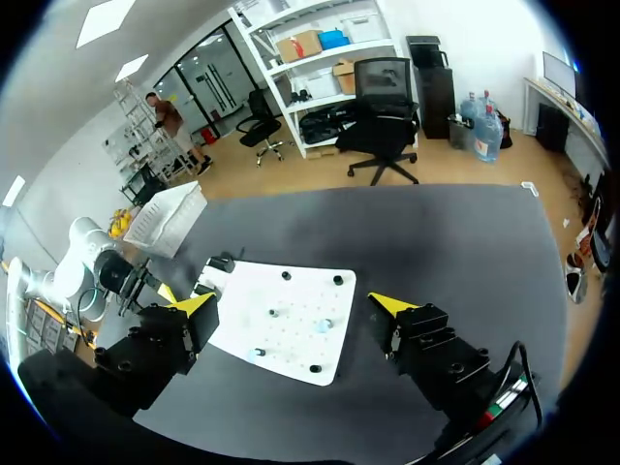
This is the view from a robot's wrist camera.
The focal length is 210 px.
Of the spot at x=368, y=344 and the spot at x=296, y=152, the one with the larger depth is the spot at x=296, y=152.
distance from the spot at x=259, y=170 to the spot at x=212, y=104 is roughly 2.77 m
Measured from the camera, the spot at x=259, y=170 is 2.30 m away.
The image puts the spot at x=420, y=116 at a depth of 1.58 m.
